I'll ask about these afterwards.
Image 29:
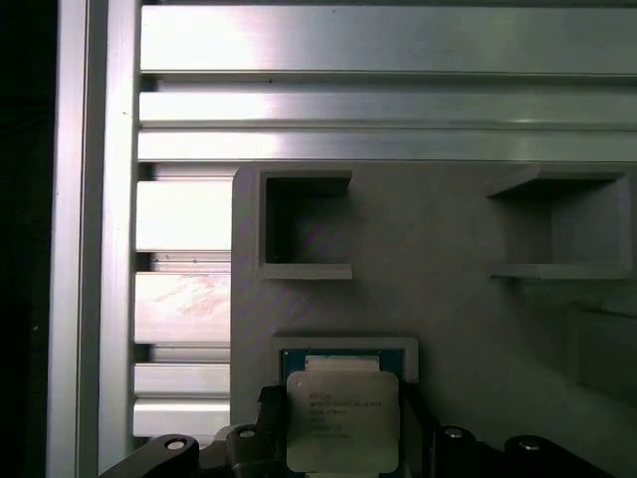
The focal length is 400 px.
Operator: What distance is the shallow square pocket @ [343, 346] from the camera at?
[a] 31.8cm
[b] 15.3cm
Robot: [b] 15.3cm
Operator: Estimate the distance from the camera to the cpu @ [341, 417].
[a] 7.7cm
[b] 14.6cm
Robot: [b] 14.6cm
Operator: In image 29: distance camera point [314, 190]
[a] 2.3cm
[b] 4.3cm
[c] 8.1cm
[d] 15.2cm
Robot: [d] 15.2cm
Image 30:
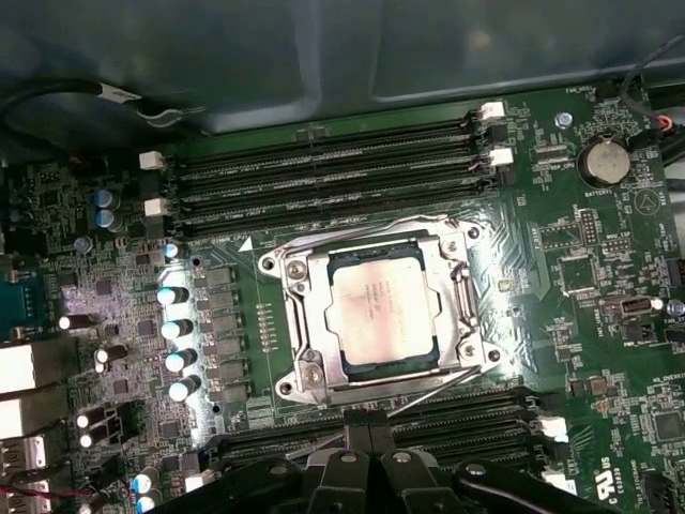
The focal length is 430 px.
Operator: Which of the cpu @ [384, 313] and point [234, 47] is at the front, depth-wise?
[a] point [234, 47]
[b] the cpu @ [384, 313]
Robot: [a] point [234, 47]
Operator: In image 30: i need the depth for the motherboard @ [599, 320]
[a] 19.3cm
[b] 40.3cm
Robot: [a] 19.3cm
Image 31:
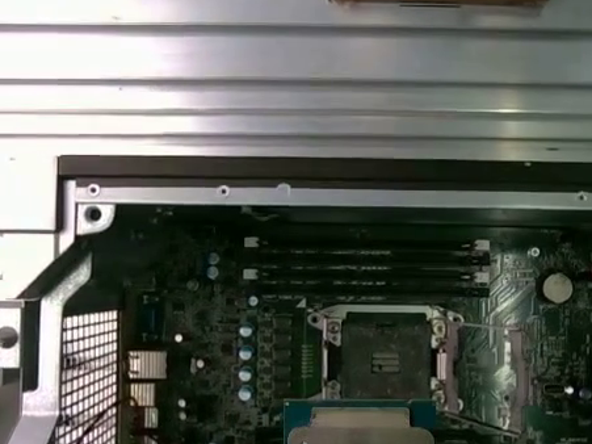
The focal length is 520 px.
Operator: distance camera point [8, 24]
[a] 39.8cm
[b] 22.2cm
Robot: [a] 39.8cm
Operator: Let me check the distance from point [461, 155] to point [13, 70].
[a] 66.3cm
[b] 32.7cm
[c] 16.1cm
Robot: [b] 32.7cm
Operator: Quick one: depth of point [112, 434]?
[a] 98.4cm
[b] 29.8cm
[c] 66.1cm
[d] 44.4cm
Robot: [b] 29.8cm
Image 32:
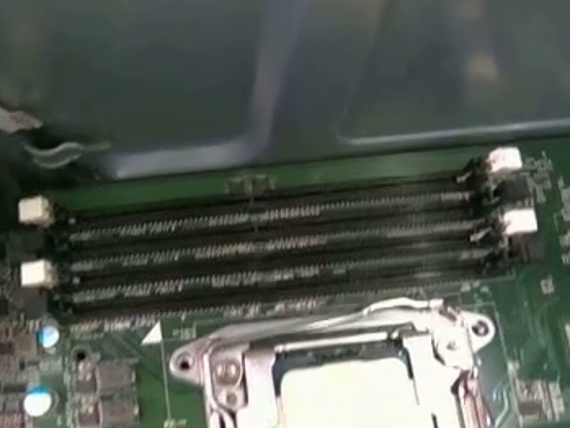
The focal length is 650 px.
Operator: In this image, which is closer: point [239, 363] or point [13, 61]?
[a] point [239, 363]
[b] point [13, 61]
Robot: [b] point [13, 61]
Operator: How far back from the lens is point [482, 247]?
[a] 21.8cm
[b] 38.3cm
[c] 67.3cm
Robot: [a] 21.8cm
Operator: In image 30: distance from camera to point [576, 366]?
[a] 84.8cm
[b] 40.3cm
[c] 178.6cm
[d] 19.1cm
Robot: [d] 19.1cm
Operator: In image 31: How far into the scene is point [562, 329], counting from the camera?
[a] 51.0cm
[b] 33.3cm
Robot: [b] 33.3cm
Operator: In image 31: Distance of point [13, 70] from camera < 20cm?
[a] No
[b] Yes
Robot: [a] No
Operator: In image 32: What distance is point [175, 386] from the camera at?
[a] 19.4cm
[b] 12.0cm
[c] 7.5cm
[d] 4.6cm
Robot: [a] 19.4cm
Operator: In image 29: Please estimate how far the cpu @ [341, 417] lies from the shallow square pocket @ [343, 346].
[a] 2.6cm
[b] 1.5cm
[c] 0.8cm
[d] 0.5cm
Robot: [a] 2.6cm
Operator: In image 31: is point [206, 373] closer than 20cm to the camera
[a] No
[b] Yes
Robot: [a] No
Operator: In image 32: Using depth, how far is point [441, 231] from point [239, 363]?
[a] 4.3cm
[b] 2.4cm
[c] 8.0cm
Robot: [c] 8.0cm
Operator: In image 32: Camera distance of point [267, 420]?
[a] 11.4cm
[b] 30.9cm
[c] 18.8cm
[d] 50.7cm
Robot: [c] 18.8cm
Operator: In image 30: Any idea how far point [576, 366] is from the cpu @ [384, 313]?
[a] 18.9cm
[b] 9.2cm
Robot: [b] 9.2cm
